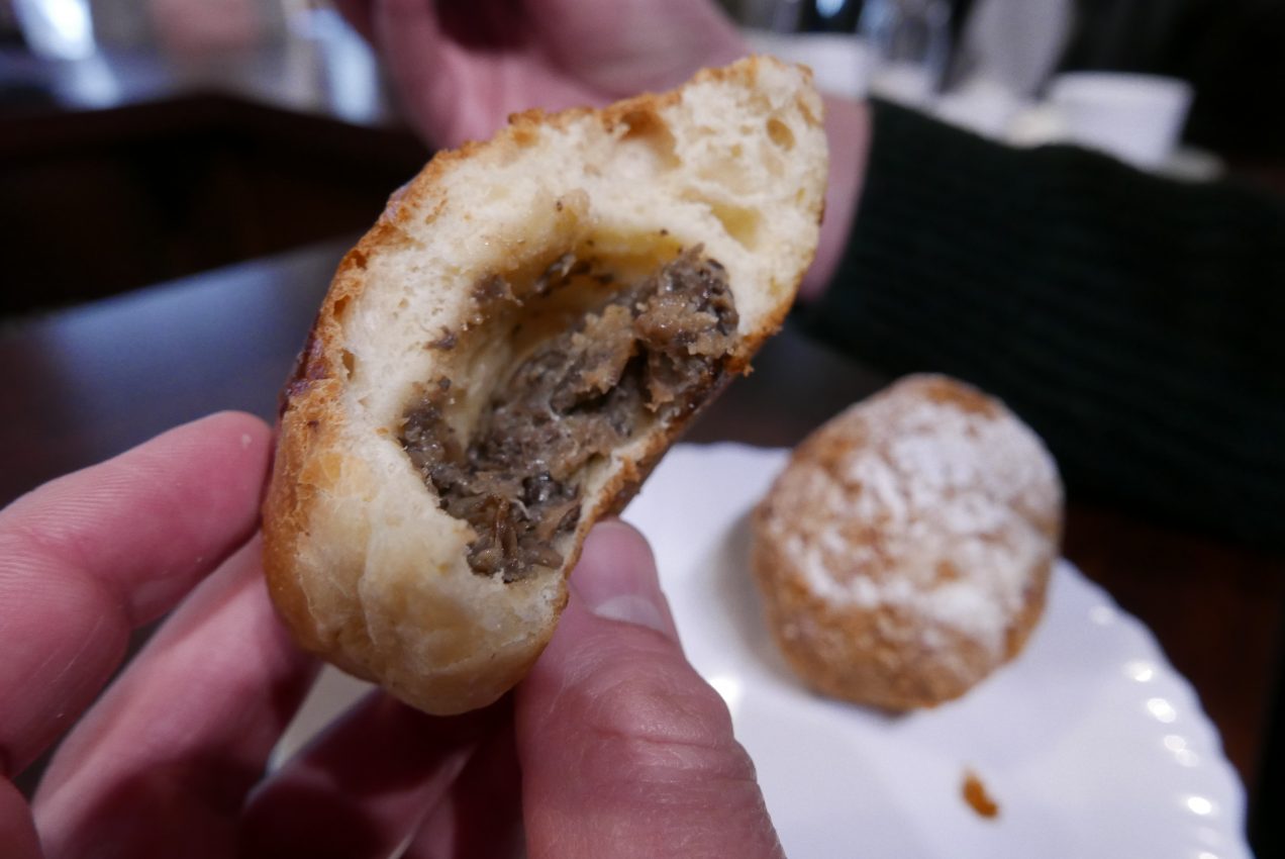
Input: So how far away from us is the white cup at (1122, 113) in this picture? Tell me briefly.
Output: Estimated at 0.602 metres.
